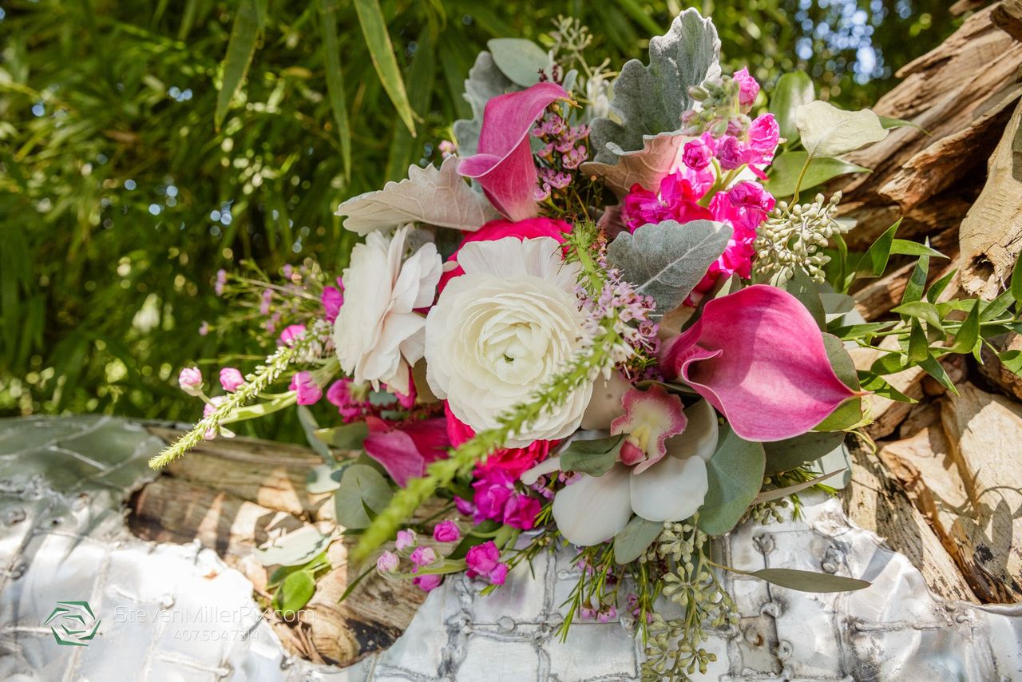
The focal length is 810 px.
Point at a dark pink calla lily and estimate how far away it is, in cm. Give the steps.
Location: (758, 364)
Opposite edges: (693, 325), (836, 407)
Size in pixels = sqrt((836 - 693)^2 + (407 - 325)^2) = 165 px
Actual size ≈ 6.6 cm
Distance = focal length * actual size / size in pixels = 810 * 6.6 / 165 = 32.4 cm
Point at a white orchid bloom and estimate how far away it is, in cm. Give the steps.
Location: (638, 488)
Opposite edges: (556, 521), (715, 449)
Size in pixels = sqrt((715 - 556)^2 + (521 - 449)^2) = 175 px
Actual size ≈ 7.7 cm
Distance = focal length * actual size / size in pixels = 810 * 7.7 / 175 = 35.6 cm
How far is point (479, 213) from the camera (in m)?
0.405
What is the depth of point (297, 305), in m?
0.471
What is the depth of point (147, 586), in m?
0.430
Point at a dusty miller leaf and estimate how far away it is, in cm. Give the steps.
Location: (420, 201)
Opposite edges: (336, 214), (481, 196)
Size in pixels = sqrt((481 - 336)^2 + (214 - 196)^2) = 146 px
Actual size ≈ 7.1 cm
Distance = focal length * actual size / size in pixels = 810 * 7.1 / 146 = 39.4 cm
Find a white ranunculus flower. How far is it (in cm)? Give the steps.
Location: (507, 335)
Opposite edges: (509, 446), (511, 237)
Size in pixels = sqrt((511 - 509)^2 + (446 - 237)^2) = 209 px
Actual size ≈ 8.8 cm
Distance = focal length * actual size / size in pixels = 810 * 8.8 / 209 = 34.1 cm
